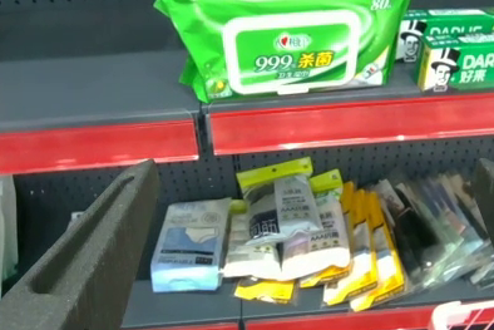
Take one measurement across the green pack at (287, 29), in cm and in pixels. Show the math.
Real span ≈ 18.2 cm
Edge pixels: (180, 37), (399, 22)
Span in pixels = √((399 - 180)² + (37 - 22)²) = 220 px
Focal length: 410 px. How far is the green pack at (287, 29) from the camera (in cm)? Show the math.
Distance from the camera = focal length × real span / span in pixels = 410 × 18.2 / 220 = 33.9 cm
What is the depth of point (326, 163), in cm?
79.6
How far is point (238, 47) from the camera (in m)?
0.338
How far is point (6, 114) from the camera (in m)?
0.392
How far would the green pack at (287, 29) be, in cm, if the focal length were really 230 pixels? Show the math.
Distance from the camera = focal length × real span / span in pixels = 230 × 18.2 / 220 = 19.0 cm
